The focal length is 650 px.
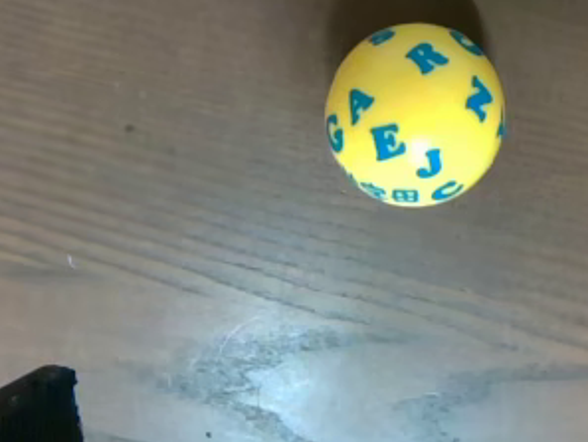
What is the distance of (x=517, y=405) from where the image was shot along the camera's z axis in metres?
0.276

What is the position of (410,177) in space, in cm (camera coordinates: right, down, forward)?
(3.9, -1.5, 21.2)

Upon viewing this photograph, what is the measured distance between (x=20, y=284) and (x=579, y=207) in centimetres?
24.1

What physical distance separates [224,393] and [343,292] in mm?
68

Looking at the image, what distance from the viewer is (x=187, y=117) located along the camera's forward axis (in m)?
0.276

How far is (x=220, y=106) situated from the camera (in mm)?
273

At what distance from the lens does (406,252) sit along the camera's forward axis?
273 mm

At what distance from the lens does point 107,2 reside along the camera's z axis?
0.273m

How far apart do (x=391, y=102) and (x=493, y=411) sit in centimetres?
15.2

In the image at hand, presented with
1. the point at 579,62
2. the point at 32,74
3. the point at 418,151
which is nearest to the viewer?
the point at 418,151

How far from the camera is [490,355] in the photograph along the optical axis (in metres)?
0.274

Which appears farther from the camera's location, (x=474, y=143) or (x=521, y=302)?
(x=521, y=302)

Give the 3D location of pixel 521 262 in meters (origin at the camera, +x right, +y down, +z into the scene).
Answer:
(0.098, 0.018, 0.268)

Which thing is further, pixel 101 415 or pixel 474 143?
pixel 101 415

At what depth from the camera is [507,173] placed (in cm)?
26.3

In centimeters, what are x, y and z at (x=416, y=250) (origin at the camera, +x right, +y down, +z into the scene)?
(5.3, 1.3, 27.2)

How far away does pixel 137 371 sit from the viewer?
0.292 m

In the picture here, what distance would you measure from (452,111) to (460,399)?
13.7 cm

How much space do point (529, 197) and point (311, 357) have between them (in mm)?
116

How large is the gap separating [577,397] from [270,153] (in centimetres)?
17.0

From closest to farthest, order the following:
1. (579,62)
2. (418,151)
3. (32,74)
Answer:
(418,151), (579,62), (32,74)

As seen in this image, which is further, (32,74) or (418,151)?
(32,74)

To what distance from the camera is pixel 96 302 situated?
0.290m
